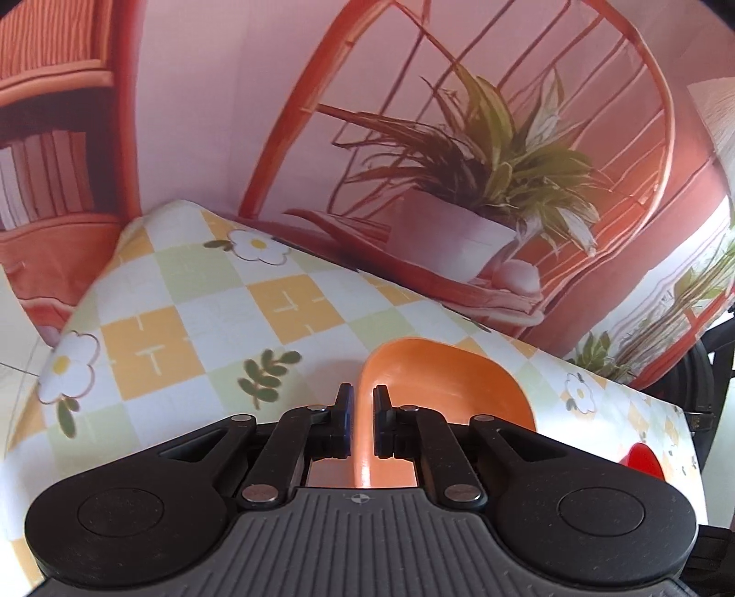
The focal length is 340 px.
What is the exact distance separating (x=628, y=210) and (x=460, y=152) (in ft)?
0.69

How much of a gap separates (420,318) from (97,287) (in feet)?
0.83

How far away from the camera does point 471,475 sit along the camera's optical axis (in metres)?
0.07

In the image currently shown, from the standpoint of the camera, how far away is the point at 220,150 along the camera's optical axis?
237 mm

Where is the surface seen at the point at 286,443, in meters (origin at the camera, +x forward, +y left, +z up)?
(0.079, 0.018, -0.032)

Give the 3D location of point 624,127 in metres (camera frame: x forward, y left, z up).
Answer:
(0.201, -0.229, 0.159)

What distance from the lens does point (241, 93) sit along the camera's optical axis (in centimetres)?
19.7

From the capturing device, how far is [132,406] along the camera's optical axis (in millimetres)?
151

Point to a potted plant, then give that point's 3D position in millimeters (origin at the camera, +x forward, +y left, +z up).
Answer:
(483, 193), at (285, -111, 105)

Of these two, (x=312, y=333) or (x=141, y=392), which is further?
(x=312, y=333)

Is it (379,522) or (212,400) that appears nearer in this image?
(379,522)

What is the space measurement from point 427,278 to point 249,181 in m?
0.20

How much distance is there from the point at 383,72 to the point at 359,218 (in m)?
0.15

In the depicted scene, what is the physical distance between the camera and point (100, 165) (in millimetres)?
220

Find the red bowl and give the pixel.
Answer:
[643, 462]

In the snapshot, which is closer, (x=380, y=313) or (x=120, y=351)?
(x=120, y=351)

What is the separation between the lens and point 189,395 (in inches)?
6.72

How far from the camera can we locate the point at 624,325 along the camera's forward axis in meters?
0.45

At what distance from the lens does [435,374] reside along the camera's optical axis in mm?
213
